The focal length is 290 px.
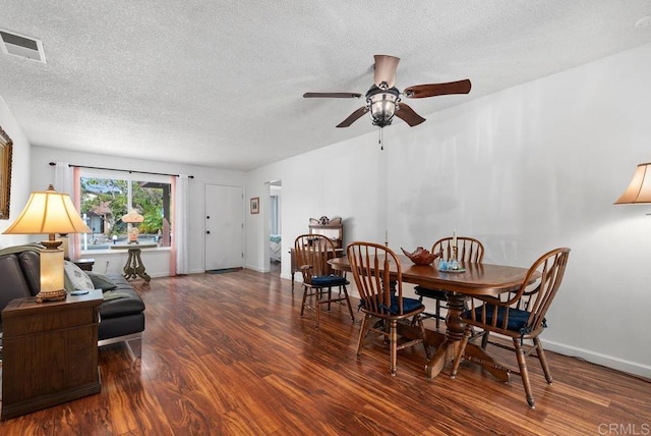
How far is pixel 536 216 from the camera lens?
273 cm

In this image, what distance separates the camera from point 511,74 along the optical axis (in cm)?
264

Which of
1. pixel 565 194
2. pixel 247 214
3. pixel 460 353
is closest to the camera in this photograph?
pixel 460 353

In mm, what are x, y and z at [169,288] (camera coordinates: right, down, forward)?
(-2679, 1213, 5055)

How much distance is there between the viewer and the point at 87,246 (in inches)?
221

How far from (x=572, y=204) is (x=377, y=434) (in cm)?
245

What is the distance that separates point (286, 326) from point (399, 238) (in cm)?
181

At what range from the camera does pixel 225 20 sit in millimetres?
1899

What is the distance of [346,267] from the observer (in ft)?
8.68

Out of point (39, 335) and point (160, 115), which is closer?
point (39, 335)

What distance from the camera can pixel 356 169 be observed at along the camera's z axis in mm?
4539

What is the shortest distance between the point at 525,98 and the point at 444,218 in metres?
1.40

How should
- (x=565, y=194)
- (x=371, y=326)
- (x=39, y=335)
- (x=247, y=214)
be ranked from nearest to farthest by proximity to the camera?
(x=39, y=335), (x=565, y=194), (x=371, y=326), (x=247, y=214)

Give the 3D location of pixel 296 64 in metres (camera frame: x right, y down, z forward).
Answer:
(-0.24, -1.26, 2.43)

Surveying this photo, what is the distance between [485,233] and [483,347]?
3.81 feet

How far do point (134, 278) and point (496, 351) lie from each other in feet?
19.5

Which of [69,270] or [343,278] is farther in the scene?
[343,278]

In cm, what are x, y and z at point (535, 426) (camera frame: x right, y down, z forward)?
(117, 115, 164)

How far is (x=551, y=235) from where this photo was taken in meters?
2.65

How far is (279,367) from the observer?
2.31 metres

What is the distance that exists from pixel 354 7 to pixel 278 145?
3.30m

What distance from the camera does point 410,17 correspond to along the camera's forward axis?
1871 millimetres

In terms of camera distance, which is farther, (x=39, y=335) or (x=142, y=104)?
(x=142, y=104)
